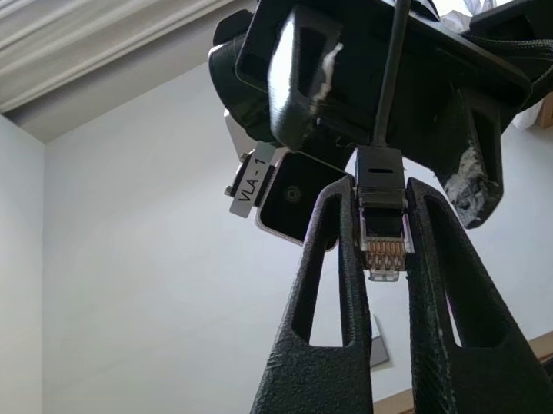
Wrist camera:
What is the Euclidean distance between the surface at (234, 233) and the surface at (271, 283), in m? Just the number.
0.30

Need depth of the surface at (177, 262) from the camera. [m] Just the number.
2.18

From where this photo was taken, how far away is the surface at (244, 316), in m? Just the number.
1.96

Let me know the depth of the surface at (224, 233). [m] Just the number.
2.18

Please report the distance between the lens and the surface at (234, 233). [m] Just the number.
2.16

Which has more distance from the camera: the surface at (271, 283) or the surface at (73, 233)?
surface at (73, 233)

